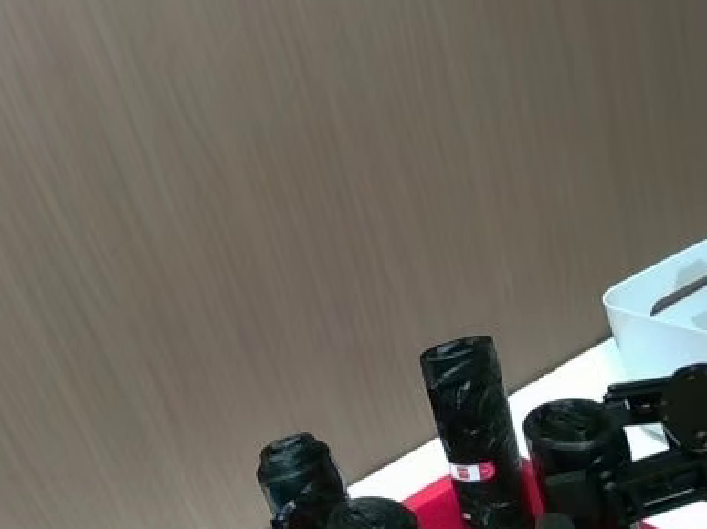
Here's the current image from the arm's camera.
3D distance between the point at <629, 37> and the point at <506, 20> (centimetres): 14.6
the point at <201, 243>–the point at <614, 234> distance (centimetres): 42.0
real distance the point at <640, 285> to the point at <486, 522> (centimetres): 25.6
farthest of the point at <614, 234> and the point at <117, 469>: point at <614, 234>
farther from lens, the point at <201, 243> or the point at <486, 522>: point at <201, 243>
